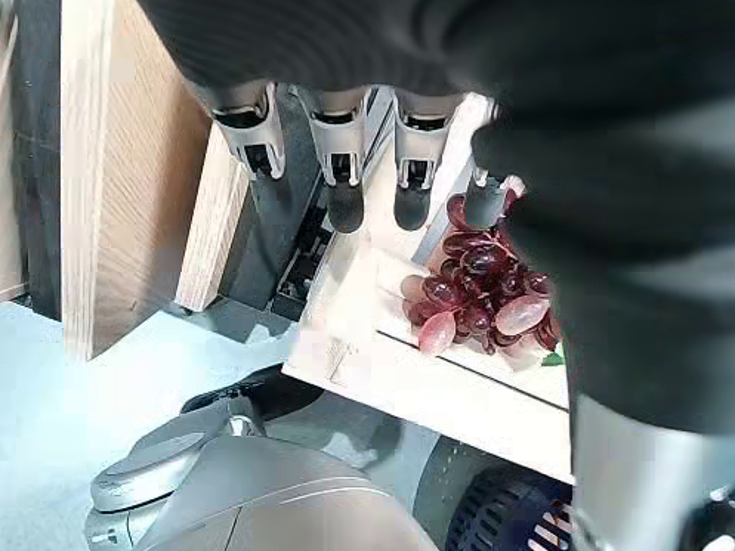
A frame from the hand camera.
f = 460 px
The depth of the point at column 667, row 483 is 63 millimeters.
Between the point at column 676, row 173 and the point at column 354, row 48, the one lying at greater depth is the point at column 354, row 48.
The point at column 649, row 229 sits 48 millimeters from the camera.
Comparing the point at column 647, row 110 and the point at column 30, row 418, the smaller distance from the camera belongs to the point at column 647, row 110.
